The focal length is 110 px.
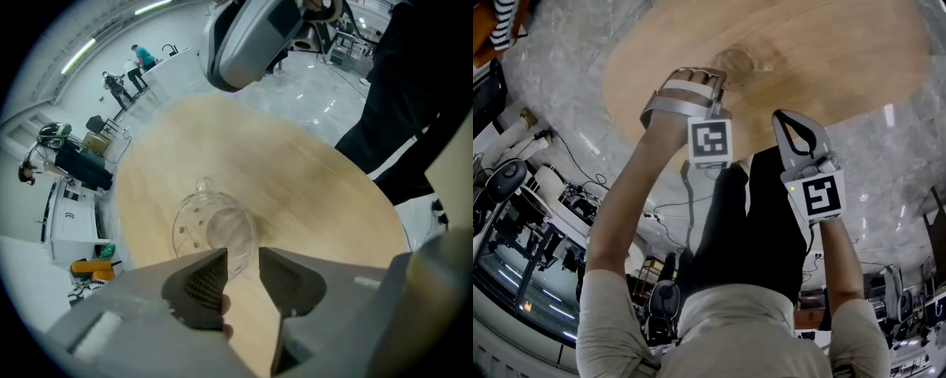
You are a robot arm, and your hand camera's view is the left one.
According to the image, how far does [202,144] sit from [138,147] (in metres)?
0.31

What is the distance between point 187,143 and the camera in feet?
0.84

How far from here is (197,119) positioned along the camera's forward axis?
275 mm

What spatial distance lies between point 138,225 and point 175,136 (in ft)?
0.86

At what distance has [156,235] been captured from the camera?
0.20 metres

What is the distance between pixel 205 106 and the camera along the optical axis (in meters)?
0.29

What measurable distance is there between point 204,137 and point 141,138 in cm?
32.5

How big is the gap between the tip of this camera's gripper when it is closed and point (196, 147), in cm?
23.5

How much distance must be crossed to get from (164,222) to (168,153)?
0.18 meters

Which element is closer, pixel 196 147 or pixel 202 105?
pixel 196 147

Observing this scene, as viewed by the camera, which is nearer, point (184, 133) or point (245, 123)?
point (245, 123)

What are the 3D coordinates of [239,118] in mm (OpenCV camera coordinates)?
(-1, -177, 241)

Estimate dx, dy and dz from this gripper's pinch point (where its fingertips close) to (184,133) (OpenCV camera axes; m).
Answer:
(-0.161, -0.216, 0.161)

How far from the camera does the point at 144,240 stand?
19.9 centimetres

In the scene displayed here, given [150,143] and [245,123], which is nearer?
[245,123]

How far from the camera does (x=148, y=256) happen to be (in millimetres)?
186

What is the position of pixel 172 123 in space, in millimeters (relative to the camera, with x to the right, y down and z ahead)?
(-221, -227, 301)

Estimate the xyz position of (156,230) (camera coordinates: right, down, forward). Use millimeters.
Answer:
(-177, 84, 200)

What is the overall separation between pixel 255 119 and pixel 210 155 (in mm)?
133

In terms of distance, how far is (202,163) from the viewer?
22.4 centimetres

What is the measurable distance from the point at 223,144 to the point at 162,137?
0.23 metres

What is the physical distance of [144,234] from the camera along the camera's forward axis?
205mm

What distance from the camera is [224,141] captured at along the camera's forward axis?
0.23m
